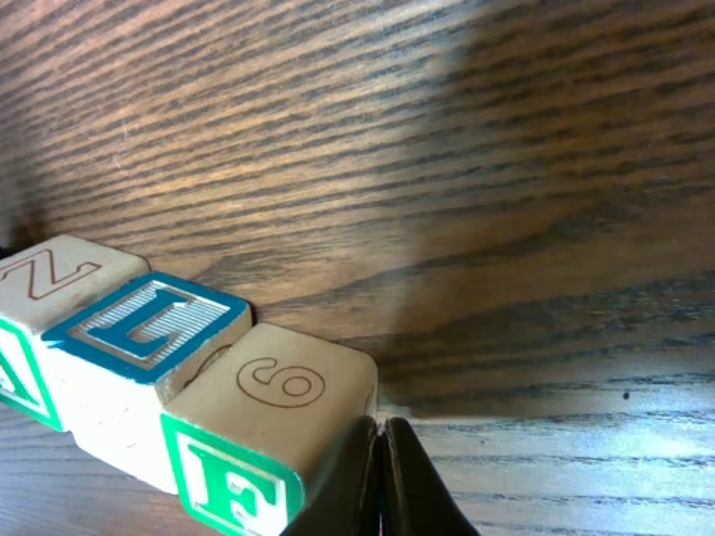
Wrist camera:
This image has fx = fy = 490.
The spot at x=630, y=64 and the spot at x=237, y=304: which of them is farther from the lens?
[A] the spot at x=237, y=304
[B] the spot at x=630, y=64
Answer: [A]
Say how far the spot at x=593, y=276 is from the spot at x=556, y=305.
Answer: 0.8 cm
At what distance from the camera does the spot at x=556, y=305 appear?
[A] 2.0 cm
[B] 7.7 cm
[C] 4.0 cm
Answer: [B]
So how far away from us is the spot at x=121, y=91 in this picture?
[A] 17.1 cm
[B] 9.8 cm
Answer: [B]
